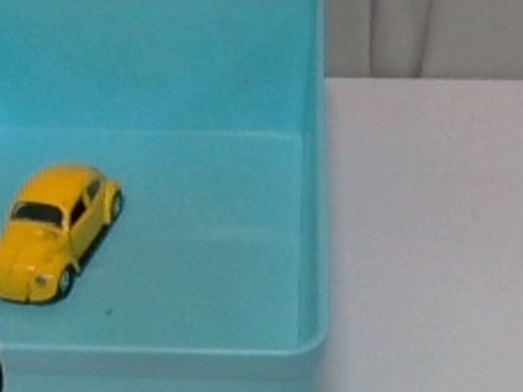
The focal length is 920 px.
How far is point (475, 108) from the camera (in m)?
0.682
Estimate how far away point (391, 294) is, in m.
0.491
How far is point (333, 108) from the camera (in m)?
0.682
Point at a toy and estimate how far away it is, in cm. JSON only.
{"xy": [60, 212], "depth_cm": 46.9}
